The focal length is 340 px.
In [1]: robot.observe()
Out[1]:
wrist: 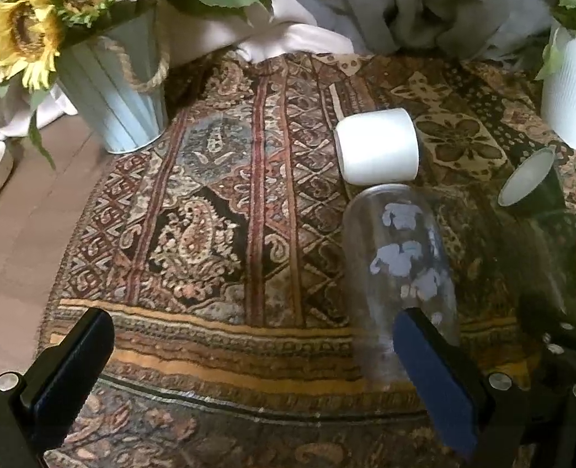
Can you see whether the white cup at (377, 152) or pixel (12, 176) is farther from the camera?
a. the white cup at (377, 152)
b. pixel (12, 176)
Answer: b
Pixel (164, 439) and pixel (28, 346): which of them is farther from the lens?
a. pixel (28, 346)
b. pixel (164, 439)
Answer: a
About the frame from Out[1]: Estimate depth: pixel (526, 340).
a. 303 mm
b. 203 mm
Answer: b
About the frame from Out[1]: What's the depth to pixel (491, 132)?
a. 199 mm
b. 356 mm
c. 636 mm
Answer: b
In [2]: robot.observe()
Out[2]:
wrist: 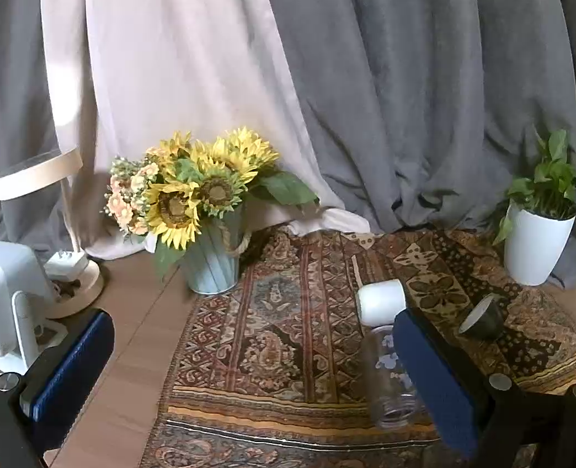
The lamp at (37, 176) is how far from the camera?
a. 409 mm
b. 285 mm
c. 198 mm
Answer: a
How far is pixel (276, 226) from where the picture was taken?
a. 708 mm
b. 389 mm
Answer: a
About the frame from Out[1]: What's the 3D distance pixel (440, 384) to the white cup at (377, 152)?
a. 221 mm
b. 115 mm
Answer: a
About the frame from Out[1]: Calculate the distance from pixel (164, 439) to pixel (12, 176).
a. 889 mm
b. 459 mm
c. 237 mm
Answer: b
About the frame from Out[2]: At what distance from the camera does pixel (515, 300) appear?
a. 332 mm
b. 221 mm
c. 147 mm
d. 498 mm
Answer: d
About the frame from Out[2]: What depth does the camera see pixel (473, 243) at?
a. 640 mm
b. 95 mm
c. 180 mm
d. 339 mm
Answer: a
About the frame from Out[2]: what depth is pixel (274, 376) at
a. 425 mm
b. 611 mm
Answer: a
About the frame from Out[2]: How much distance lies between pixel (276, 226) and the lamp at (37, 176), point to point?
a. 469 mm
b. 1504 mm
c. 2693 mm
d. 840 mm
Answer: a
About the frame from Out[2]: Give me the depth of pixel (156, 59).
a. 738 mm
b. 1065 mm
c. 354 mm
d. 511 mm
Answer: d
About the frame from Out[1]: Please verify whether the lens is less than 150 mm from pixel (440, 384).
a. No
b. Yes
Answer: b
